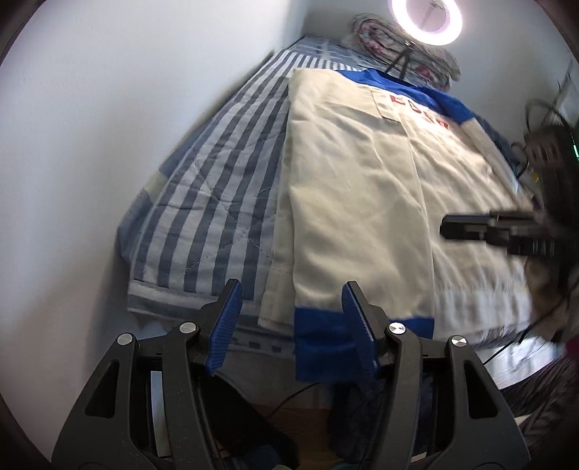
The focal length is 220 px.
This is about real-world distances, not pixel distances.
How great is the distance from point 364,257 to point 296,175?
9.3 centimetres

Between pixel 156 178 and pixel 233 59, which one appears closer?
pixel 156 178

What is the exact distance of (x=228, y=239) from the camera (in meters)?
0.18

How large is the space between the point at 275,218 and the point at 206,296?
0.09m

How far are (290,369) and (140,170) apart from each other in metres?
0.43

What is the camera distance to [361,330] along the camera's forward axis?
80mm

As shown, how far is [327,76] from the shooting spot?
1.204 feet

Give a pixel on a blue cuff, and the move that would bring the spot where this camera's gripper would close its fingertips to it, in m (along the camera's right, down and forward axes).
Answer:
[318, 343], offset (0.018, 0.037, -0.003)

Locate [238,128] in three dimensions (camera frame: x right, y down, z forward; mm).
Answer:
(-66, -131, 259)

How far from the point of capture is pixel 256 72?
0.44 m

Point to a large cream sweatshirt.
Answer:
[362, 173]

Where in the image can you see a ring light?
(425, 18)

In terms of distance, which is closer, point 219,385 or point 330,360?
point 330,360

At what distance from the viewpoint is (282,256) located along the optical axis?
0.16 metres

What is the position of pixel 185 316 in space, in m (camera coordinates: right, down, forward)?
(-0.075, 0.061, 0.137)

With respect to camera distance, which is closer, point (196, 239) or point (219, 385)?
point (196, 239)

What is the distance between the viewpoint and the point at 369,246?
0.17 metres

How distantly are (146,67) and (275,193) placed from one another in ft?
0.57

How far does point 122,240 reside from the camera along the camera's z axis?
16.3 cm

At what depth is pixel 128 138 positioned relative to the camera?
141mm

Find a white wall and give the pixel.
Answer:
[108,126]
